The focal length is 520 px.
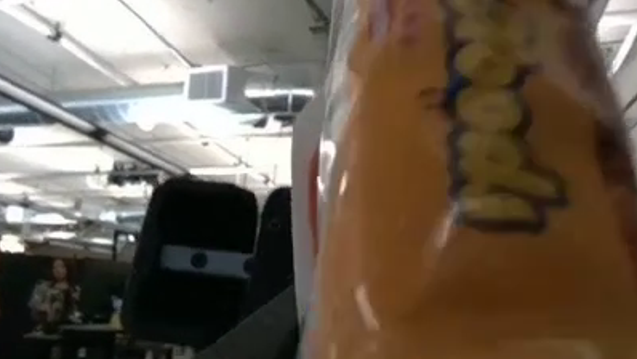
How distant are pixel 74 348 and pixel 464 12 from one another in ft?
15.067

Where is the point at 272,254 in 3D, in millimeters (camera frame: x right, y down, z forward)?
(-16, 26, 179)

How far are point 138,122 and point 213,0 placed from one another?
1113 millimetres

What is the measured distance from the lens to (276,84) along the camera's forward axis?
3571 millimetres

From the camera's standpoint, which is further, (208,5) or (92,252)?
(92,252)

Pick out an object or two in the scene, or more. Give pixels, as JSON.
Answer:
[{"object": "packet", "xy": [474, 241]}]

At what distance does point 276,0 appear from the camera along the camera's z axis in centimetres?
319.1

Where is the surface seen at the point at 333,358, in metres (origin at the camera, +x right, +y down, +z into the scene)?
(0.002, 0.025, 0.070)

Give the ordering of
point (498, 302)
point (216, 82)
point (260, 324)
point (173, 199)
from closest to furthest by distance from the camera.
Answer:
point (498, 302), point (260, 324), point (173, 199), point (216, 82)

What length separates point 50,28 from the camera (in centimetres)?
347.2

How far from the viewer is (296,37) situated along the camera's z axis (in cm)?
346.9

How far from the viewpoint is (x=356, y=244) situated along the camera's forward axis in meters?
0.073

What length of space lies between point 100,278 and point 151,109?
157.8cm

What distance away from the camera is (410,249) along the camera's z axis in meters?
0.068

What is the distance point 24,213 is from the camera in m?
4.874

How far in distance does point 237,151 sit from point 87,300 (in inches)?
68.73

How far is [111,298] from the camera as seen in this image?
13.853 ft

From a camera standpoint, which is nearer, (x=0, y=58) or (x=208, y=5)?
(x=208, y=5)
